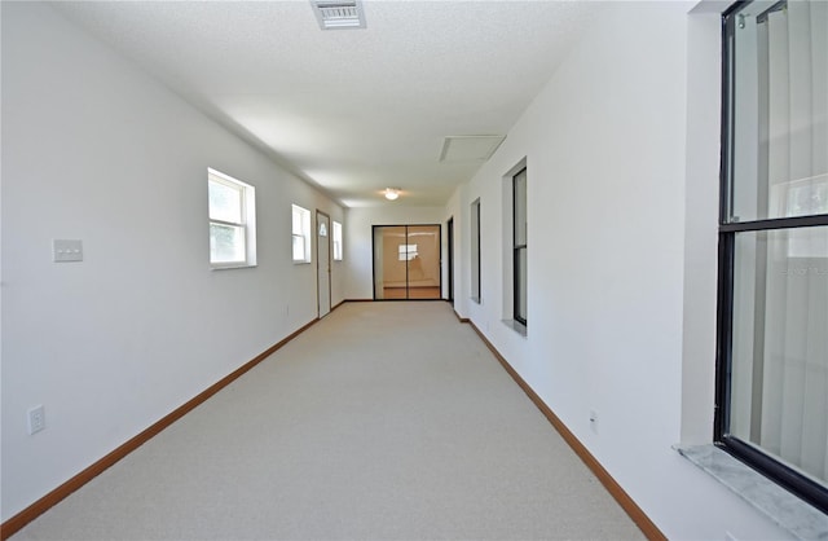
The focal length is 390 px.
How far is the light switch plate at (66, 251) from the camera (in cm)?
199.7
